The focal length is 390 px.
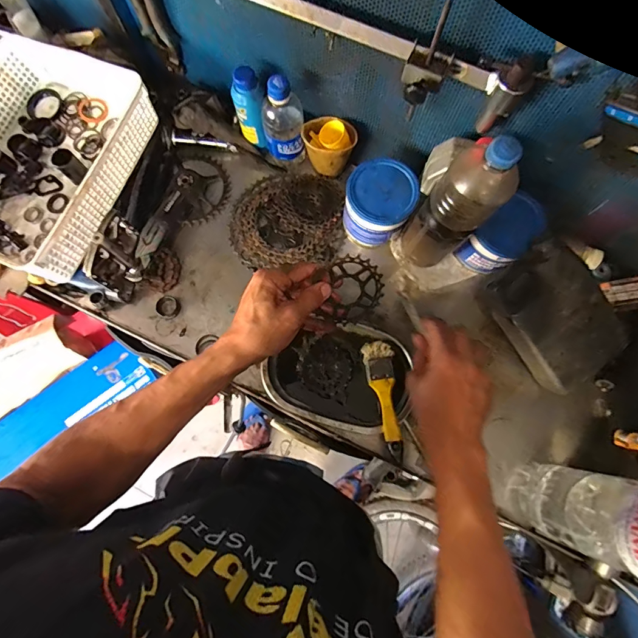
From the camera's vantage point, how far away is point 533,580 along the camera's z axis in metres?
1.045

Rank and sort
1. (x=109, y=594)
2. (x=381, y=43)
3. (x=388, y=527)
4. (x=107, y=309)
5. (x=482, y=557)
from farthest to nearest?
(x=388, y=527), (x=107, y=309), (x=381, y=43), (x=482, y=557), (x=109, y=594)

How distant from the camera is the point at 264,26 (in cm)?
49.3

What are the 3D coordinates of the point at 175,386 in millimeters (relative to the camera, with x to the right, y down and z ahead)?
(-142, 66, 382)

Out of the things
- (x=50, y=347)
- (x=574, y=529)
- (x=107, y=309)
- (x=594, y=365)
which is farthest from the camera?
(x=50, y=347)

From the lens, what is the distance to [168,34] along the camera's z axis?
0.563 meters

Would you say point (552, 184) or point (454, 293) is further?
point (454, 293)

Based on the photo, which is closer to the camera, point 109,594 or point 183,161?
point 109,594

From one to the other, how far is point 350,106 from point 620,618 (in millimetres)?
1172

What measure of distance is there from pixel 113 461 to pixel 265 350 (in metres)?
0.176

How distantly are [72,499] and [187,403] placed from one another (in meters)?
0.126

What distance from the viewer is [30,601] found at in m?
0.193

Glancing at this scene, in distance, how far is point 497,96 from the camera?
0.417 m

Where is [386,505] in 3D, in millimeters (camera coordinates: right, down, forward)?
(201, 557, 1184)

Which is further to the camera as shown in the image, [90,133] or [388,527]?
[388,527]

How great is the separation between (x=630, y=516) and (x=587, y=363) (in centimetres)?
23.3

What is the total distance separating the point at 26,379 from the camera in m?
0.896

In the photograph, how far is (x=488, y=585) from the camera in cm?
33.8

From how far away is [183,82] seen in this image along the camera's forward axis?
64.2 centimetres

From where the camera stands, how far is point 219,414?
4.532 ft

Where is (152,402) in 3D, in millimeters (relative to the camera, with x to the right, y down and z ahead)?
(-164, 81, 379)

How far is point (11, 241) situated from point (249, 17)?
473 mm
